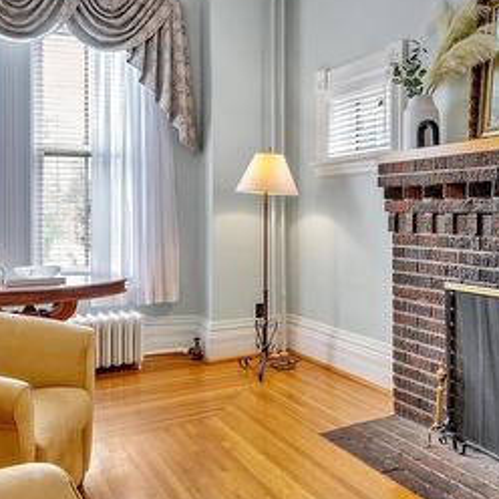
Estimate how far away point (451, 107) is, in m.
2.955
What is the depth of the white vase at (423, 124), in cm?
292.6
